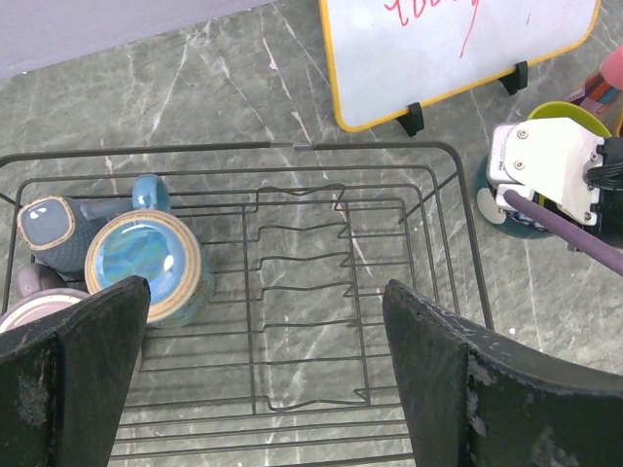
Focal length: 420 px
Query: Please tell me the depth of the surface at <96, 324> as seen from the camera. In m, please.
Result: Roughly 0.105 meters
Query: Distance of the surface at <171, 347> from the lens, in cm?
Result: Roughly 41.0 centimeters
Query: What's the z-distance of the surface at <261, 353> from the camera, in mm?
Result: Roughly 419 millimeters
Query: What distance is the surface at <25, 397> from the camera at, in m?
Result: Roughly 0.075 meters
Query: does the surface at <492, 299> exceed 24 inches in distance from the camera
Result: No
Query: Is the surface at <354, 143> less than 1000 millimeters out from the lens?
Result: Yes
